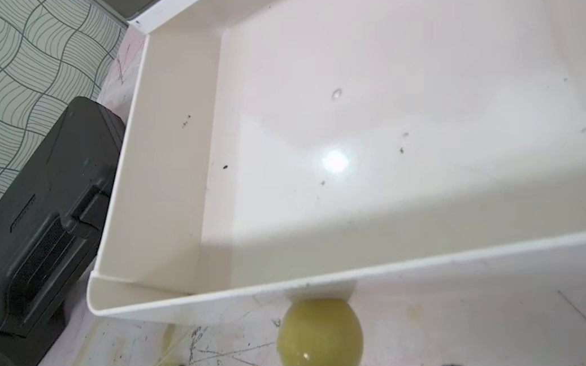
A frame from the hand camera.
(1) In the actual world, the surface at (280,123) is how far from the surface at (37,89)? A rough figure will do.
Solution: Just about 54 cm.
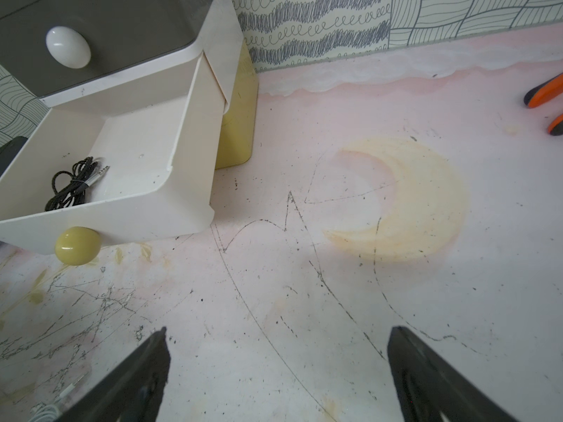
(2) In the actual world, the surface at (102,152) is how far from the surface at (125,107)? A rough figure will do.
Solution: Just about 7 cm.
